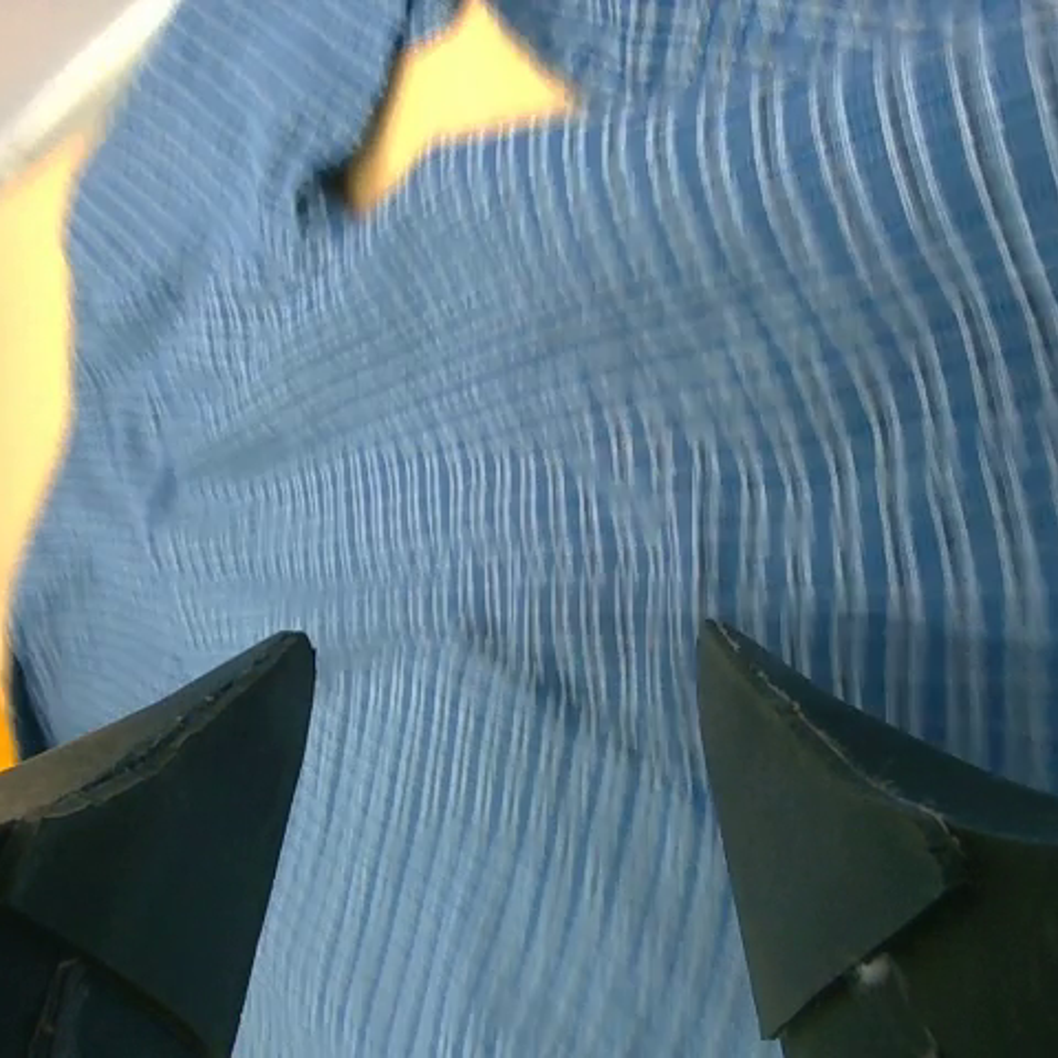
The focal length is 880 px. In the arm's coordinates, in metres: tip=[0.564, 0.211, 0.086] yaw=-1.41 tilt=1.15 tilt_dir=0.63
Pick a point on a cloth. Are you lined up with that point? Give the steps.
Cloth: pixel (825, 342)
Spot straight below the gripper: (673, 637)
Offset right in the image ≈ 0.038 m
Offset up in the image ≈ 0.055 m
Image right, in the arm's axes = (cos(yaw), sin(yaw)) = (cos(-1.41), sin(-1.41)) = (0.160, -0.987)
Image up, in the arm's axes = (-sin(yaw), cos(yaw)) = (0.987, 0.160)
Move = offset right · image right + offset up · image up = 0.038 · (0.160, -0.987) + 0.055 · (0.987, 0.160) = (0.060, -0.029) m
Goal = tip + move = (0.564, 0.211) + (0.060, -0.029) = (0.624, 0.182) m
Distance to move = √(0.060² + (-0.029)²) = 0.067 m
Lined up (within 0.02 m)? 0.067 ≥ 0.02, so no
